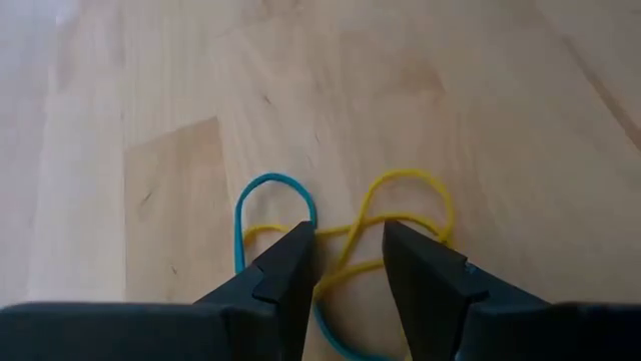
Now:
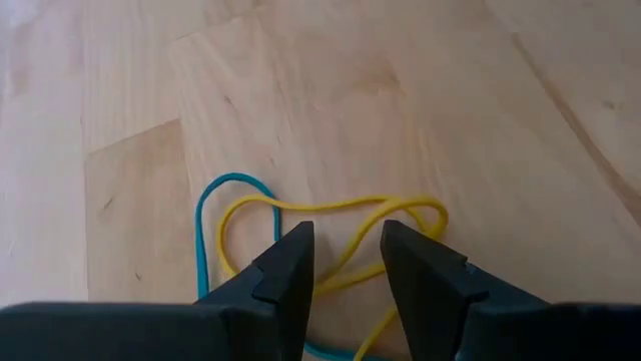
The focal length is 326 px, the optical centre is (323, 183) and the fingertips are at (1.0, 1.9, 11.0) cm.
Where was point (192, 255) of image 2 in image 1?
[230, 254]
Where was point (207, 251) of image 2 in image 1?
[246, 250]
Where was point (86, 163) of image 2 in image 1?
[124, 158]
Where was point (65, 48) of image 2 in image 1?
[106, 46]
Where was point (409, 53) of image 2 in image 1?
[452, 54]
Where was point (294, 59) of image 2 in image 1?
[334, 59]
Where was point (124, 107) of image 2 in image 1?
[162, 104]
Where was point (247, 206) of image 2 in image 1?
[286, 207]
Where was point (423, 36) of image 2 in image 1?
[468, 38]
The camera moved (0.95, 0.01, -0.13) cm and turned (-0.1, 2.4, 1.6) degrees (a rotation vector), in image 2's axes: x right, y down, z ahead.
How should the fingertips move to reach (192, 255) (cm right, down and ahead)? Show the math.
In image 1: (230, 254)
Lens distortion: small
Without the rotation = (230, 254) rotated by (0.1, -2.4, -1.6) degrees = (217, 257)
Disparity in x = 217 - 192 = 25 px
Pixels from centre = 217 - 323 = -106 px
Depth = (focal length × move right - pixels from centre × move ahead) / disparity = (326 × 0.95 - (-106) × (-0.13)) / 25 = (309.7 - 13.78) / 25 = 295.92 / 25 = 11.8 cm
Right of the camera = (x - centre x) × depth / focal length = (192 - 323) × 11.8 / 326 = -4.7 cm
Down from the camera = (y - centre y) × depth / focal length = (255 - 183) × 11.8 / 326 = 2.6 cm
Offset = (right, down, depth) - fingertips = (-4.7, 2.6, 11.8) - (1.0, 1.9, 11.0) = (-5.7, 0.7, 0.8) cm
Between the fingers? no
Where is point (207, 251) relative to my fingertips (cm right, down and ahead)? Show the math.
In image 1: (246, 250)
Lens distortion: small
Without the rotation = (246, 250) rotated by (0.1, -2.4, -1.6) degrees = (233, 252)
Disparity in x = 233 - 207 = 26 px
Pixels from centre = 233 - 323 = -90 px
Depth = (focal length × move right - pixels from centre × move ahead) / disparity = (326 × 0.95 - (-90) × (-0.13)) / 26 = (309.7 - 11.7) / 26 = 298 / 26 = 11.5 cm
Right of the camera = (x - centre x) × depth / focal length = (207 - 323) × 11.5 / 326 = -4.1 cm
Down from the camera = (y - centre y) × depth / focal length = (251 - 183) × 11.5 / 326 = 2.4 cm
Offset = (right, down, depth) - fingertips = (-4.1, 2.4, 11.5) - (1.0, 1.9, 11.0) = (-5.1, 0.5, 0.5) cm
Between the fingers? no
